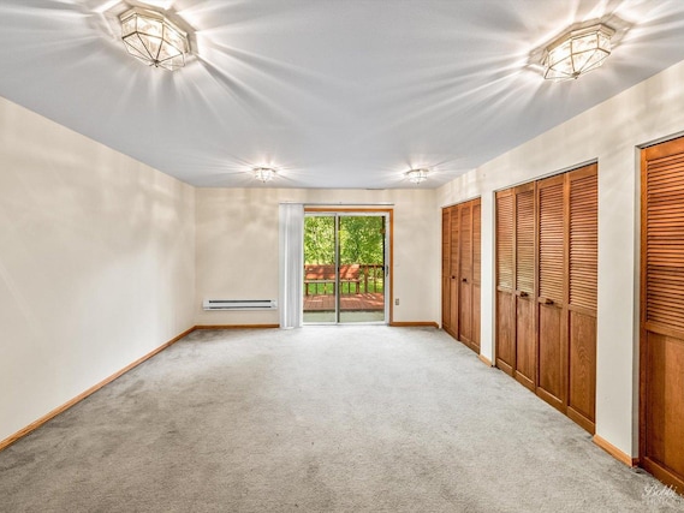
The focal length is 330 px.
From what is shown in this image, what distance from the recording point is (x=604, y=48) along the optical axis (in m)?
1.51

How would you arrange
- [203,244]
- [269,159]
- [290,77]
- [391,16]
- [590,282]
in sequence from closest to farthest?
[391,16], [290,77], [590,282], [269,159], [203,244]

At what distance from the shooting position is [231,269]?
5.34m

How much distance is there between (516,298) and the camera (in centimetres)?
339

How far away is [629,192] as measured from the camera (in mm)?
2103

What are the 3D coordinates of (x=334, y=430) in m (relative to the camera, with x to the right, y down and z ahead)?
(-0.06, 1.27, 2.42)

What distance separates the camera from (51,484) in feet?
5.99

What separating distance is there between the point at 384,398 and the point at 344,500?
125cm

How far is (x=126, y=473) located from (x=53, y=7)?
2367 millimetres

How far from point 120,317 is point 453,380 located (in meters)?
3.46

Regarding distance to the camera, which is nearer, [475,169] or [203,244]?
[475,169]

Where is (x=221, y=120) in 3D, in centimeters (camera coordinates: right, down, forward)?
(-93, -104, 253)

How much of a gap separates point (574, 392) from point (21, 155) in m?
4.42

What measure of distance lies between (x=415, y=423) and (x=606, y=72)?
2536 mm

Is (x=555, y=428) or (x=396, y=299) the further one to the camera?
(x=396, y=299)

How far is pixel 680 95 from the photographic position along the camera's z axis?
1.81 m

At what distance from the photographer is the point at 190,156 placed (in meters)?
3.53

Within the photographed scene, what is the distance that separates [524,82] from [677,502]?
241 cm

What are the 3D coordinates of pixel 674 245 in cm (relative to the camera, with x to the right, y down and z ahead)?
(182, -6, 188)

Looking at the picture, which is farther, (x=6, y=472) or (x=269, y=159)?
(x=269, y=159)

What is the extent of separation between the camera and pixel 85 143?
290 centimetres

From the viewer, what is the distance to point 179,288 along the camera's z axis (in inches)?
187

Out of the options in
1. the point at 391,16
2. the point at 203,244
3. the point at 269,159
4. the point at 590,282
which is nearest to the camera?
the point at 391,16
